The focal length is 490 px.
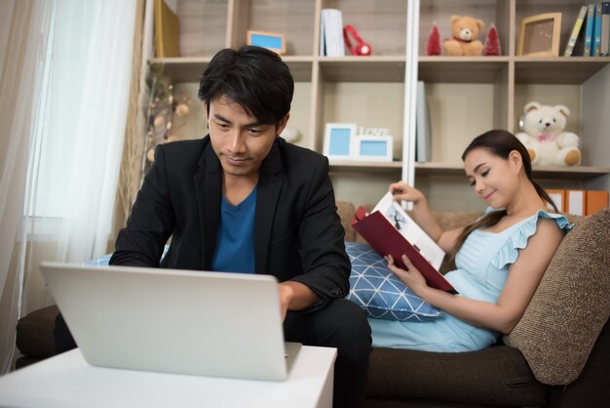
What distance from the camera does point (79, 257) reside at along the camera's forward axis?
1855 mm

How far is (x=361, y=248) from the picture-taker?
5.33 feet

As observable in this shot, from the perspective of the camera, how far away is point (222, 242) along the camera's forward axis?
113 cm

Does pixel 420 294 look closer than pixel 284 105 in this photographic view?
No

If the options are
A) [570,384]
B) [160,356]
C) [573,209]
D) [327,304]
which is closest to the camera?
[160,356]

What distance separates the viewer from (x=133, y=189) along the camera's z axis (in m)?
2.28

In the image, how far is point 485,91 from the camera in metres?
2.54

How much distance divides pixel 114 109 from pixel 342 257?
1.46 meters

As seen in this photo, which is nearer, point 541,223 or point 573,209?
point 541,223

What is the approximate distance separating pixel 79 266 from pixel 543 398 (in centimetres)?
110

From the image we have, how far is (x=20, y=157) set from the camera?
1425 millimetres

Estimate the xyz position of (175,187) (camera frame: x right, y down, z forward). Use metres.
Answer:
(-0.29, -0.04, 1.11)

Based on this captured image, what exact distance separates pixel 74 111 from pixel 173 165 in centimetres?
89

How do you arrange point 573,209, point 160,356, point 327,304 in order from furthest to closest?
point 573,209 > point 327,304 > point 160,356

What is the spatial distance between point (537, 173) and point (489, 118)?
0.40m

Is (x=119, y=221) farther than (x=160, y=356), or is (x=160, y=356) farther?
(x=119, y=221)

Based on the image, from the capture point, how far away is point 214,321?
59cm

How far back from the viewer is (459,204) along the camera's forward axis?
2539 millimetres

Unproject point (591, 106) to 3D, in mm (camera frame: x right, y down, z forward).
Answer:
(1384, -467, 2350)

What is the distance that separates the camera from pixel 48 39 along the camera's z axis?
1.52m

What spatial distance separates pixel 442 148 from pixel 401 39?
2.08ft

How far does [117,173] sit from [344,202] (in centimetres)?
98

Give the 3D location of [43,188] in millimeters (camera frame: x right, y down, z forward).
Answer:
(-875, -50, 1629)
